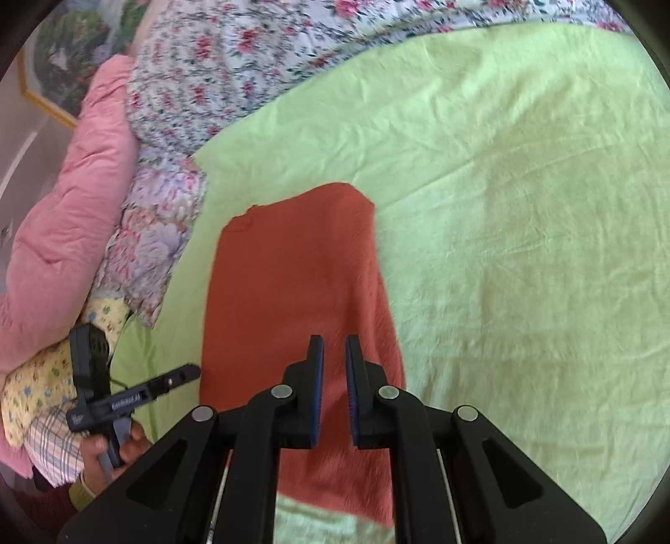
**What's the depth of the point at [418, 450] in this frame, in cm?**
Around 5.3 centimeters.

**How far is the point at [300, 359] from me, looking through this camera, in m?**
The depth is 0.187 meters.

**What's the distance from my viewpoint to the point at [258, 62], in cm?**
About 30.0 centimeters from the camera.

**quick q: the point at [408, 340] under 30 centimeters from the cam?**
Yes.

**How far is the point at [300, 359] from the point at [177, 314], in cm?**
Estimated: 40.2 centimeters.

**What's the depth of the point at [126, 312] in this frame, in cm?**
It's 55.3 centimeters away.

